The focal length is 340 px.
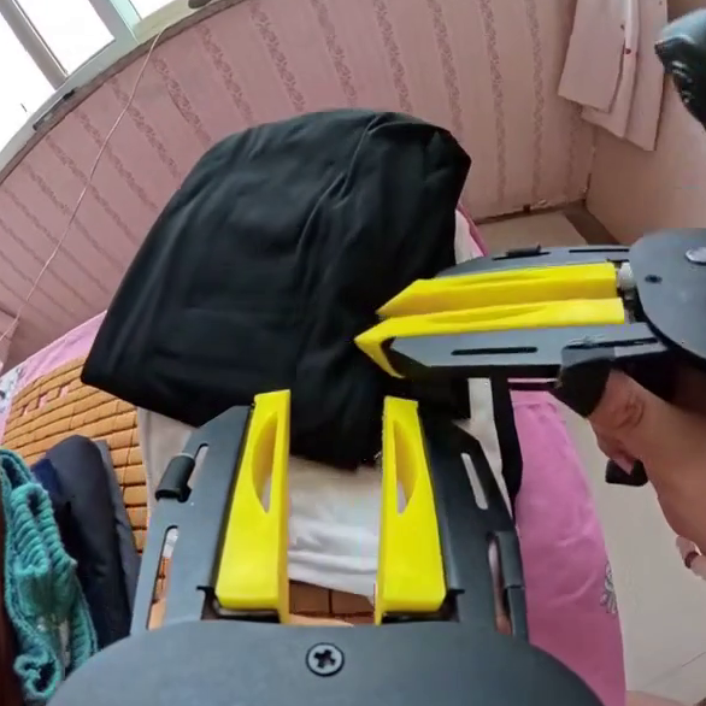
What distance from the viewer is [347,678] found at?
37 millimetres

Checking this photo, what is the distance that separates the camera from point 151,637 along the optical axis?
0.039 metres

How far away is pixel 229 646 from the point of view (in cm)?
4.0

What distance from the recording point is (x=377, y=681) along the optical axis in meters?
0.037

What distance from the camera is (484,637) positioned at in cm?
4.3

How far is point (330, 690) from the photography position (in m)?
0.035

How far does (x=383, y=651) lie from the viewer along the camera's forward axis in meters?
0.041

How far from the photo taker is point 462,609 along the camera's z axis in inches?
2.11
